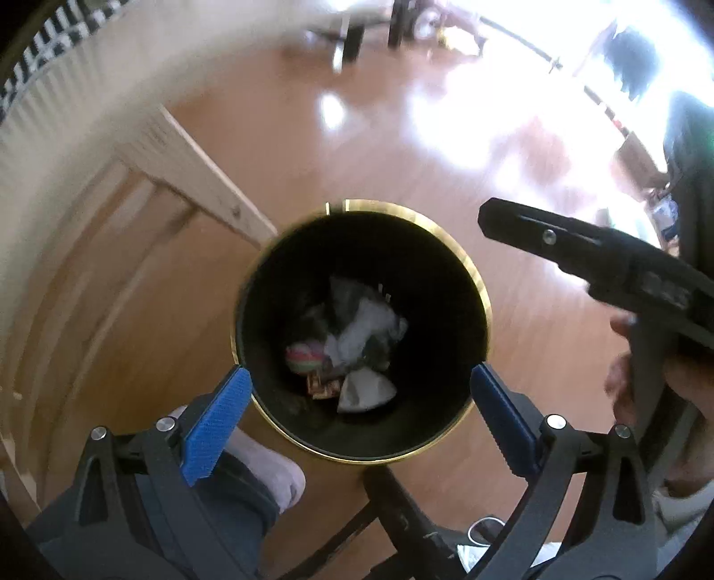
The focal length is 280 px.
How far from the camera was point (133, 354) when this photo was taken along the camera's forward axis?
25.8cm

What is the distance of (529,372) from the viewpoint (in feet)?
0.97

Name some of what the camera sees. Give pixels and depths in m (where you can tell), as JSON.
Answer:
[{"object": "small brownish wrapper", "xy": [321, 388]}, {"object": "wood floor", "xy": [402, 156], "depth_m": 0.405}, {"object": "round pink-and-pale toy", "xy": [306, 359]}, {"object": "bin", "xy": [362, 330]}]

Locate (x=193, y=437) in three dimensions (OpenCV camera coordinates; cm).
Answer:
(-4.8, 4.3, 6.1)

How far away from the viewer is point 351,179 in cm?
37.9

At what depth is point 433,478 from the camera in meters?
0.25

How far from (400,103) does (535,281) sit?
1.393 feet

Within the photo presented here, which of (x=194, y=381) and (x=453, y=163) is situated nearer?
(x=194, y=381)

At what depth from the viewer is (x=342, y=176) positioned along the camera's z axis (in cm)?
38.0

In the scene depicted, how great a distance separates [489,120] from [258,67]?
554mm

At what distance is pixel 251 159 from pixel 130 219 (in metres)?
0.22

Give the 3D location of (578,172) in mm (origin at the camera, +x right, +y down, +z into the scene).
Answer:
(562, -300, 485)

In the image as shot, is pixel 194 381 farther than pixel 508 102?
No

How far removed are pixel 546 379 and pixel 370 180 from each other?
37.9 cm

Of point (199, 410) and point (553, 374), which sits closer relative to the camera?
point (199, 410)

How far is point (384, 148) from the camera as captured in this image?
408 millimetres

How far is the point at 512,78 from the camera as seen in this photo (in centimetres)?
62.2

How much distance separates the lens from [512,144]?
465 mm
